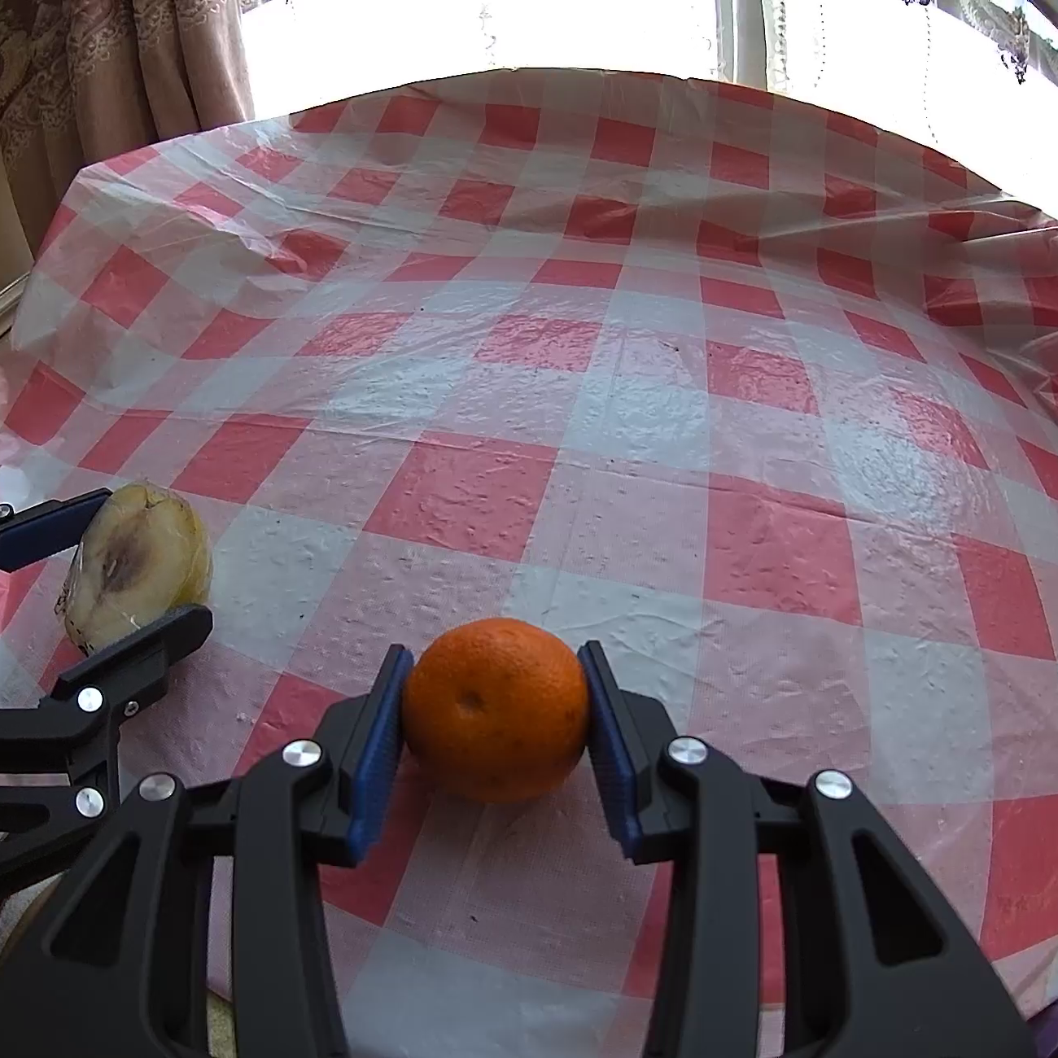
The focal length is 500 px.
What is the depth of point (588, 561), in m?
0.154
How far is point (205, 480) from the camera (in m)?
0.200
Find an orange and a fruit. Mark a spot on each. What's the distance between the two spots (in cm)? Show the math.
Orange: at (496, 696), depth ≈ 9.3 cm
Fruit: at (139, 563), depth ≈ 12.7 cm
Offset in the image plane ≈ 11.3 cm
Depth offset = 12.7 − 9.3 = 3.4 cm
Straight-line distance = √(offset in the image plane² + depth offset²) = √(11.3² + 3.4²) = 11.8 cm
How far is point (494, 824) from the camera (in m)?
0.106
